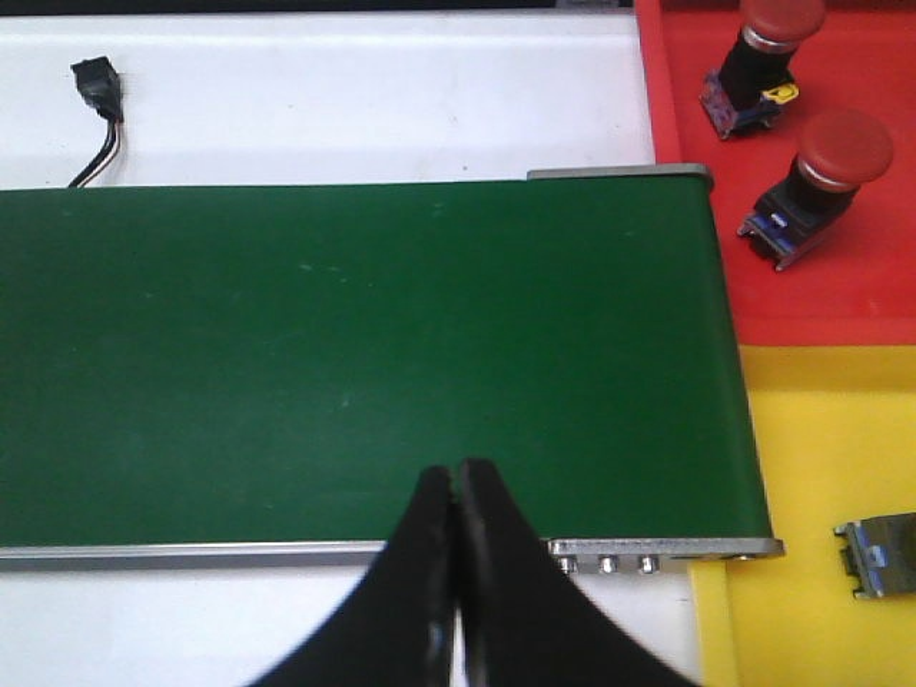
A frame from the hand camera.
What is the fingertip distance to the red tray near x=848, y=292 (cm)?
31.0 centimeters.
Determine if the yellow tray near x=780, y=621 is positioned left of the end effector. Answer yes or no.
no
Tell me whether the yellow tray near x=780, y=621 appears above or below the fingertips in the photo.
In the photo, the yellow tray near x=780, y=621 is below the fingertips.
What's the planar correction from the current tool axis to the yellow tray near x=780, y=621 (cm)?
You'd move 13.0 centimeters right and 14.5 centimeters down.
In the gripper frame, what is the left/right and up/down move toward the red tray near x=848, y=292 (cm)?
Go 19.2 centimeters right and 3.7 centimeters down.
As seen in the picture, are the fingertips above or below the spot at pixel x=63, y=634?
The fingertips appear above the spot at pixel x=63, y=634 in the picture.
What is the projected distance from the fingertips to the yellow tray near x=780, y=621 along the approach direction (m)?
Close to 0.134 meters.
